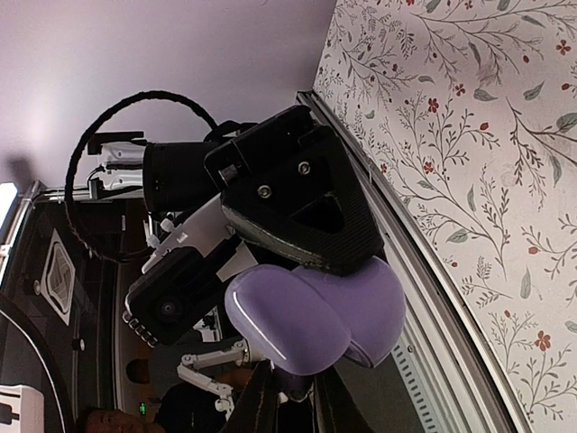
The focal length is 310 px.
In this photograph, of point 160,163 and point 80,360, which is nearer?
point 160,163

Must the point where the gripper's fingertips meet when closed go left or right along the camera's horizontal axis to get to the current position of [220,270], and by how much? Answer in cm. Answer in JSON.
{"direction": "left", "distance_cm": 4.0}

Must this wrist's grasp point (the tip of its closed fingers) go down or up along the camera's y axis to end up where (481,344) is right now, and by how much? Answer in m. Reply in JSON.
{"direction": "down", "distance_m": 0.088}

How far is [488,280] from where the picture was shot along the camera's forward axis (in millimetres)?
267

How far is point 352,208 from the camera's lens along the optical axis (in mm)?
108

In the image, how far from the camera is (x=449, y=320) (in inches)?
12.53

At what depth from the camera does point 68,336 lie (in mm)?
3052

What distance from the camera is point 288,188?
0.458 feet

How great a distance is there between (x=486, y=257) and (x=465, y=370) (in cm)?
13.6

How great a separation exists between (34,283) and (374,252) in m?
3.938

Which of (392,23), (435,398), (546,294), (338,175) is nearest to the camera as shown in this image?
(338,175)

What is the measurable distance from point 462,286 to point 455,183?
11.6cm

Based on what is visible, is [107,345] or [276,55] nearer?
[276,55]

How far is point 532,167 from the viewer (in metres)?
0.215

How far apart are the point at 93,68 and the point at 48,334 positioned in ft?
12.105

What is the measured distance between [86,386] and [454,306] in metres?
4.573

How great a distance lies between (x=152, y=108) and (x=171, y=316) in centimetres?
63.3

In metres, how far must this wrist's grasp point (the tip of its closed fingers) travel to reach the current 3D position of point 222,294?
0.081

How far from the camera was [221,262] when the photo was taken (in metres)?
0.167

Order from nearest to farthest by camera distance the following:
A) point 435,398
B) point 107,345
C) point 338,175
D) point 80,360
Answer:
point 338,175
point 435,398
point 80,360
point 107,345

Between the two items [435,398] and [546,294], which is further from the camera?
[435,398]

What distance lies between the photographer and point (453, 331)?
31.0 centimetres

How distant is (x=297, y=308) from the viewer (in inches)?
2.87

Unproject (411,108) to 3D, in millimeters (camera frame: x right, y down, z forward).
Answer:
(160, -139, 367)

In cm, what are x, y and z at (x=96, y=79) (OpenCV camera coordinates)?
(-43.1, -30.1, 54.8)

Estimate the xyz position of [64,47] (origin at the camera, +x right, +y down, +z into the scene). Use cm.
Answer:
(-48.4, -35.9, 46.8)

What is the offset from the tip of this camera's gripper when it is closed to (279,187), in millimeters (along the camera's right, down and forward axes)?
(-6, -65, 46)
